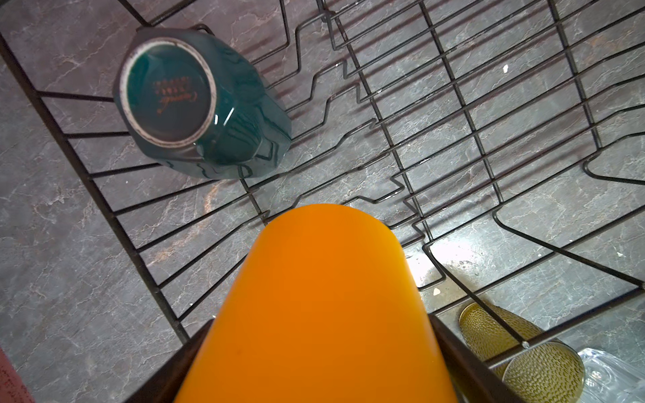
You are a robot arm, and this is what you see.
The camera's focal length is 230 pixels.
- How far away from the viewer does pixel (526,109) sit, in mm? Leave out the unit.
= 244
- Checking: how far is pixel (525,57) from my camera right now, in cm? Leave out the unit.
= 23.8
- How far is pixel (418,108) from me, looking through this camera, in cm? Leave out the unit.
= 24.3
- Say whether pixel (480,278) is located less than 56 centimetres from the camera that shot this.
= Yes
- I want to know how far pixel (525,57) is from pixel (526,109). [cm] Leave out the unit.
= 5.0
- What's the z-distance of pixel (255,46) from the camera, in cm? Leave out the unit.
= 23.3
